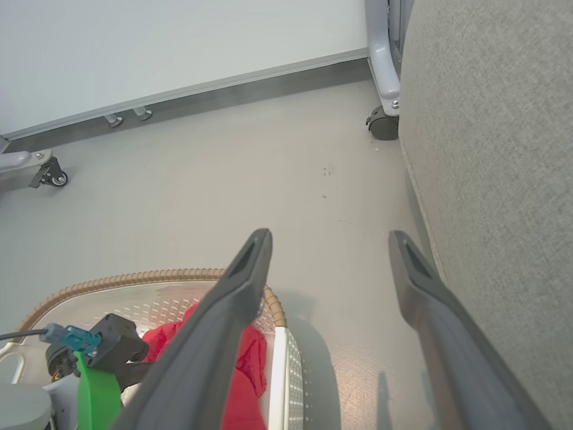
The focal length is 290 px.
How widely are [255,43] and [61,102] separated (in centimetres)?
47.7

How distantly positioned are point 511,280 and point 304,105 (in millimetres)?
580

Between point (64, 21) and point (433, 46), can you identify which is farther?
point (64, 21)

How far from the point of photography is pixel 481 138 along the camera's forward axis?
155mm

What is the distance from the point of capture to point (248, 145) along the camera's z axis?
621 mm

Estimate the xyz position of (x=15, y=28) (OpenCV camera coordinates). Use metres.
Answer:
(-0.513, -0.352, 0.576)

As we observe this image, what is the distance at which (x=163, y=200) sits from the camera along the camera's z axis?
60.1 centimetres

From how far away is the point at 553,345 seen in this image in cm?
11.1

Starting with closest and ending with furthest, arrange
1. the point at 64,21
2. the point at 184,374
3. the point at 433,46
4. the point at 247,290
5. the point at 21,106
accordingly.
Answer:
the point at 184,374 < the point at 247,290 < the point at 433,46 < the point at 64,21 < the point at 21,106

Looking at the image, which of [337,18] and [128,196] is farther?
[128,196]

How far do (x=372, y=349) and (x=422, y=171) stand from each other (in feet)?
0.728

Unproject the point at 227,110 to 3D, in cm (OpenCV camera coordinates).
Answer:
(-13.9, -25.0, 71.7)

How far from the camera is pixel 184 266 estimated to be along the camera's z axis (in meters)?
0.499

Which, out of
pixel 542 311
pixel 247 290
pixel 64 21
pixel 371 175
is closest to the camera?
pixel 247 290

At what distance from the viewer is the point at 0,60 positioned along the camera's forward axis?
627 mm

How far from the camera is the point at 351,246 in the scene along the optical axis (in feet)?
1.404

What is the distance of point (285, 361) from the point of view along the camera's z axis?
0.217 metres

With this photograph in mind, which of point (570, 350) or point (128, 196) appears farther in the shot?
point (128, 196)

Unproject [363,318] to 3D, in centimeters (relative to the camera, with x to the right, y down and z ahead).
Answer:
(9.9, 13.4, 37.0)

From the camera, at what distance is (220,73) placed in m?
0.640

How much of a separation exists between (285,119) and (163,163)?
0.931 feet

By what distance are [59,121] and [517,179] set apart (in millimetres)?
933

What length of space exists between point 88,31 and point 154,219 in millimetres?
379
